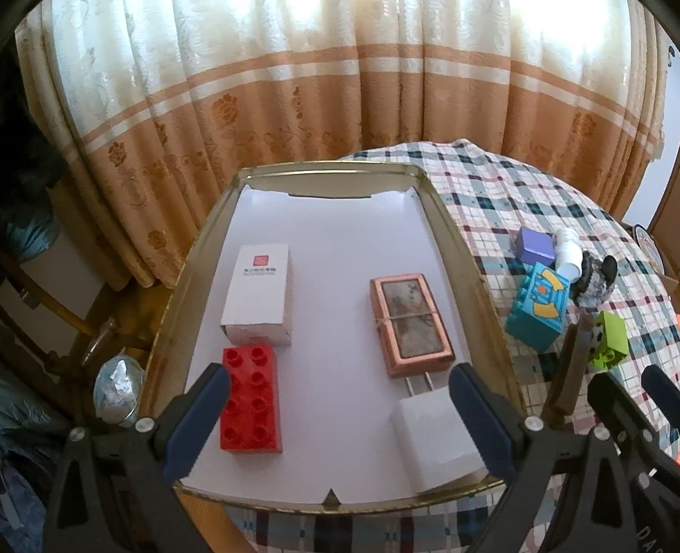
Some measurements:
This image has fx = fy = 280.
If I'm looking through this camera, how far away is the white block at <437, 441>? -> Maybe 11 centimetres.
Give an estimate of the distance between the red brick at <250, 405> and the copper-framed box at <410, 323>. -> About 11 centimetres apart.
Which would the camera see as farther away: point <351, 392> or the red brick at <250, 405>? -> Probably point <351, 392>.
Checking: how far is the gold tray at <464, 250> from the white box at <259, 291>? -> Looks like 15 centimetres.
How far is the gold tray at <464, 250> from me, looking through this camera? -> 18 centimetres from the camera.
